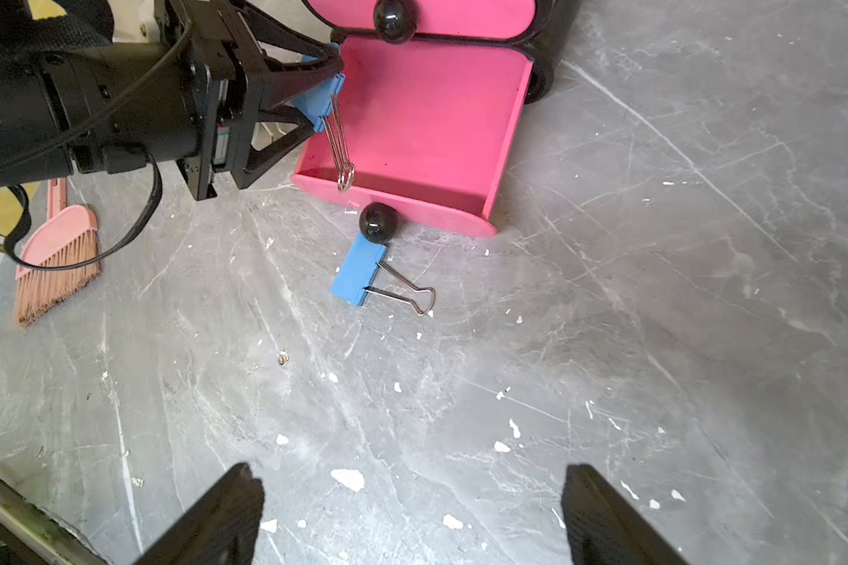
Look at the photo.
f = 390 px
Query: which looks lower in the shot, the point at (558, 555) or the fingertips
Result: In the shot, the point at (558, 555) appears lower than the fingertips.
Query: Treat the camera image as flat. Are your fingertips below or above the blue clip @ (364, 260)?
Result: In the camera image, the fingertips are below the blue clip @ (364, 260).
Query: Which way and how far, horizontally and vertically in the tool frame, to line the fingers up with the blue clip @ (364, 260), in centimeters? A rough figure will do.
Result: To center the blue clip @ (364, 260) on the tool axis, the gripper moves 3 cm to the left and 5 cm down.
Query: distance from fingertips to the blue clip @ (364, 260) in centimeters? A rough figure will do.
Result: Looks like 23 cm.
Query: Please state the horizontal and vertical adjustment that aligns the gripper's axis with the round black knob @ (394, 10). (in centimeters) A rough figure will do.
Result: 1 cm to the left and 11 cm up, roughly.
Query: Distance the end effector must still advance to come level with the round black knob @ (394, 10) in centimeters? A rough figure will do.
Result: Around 23 cm to go.
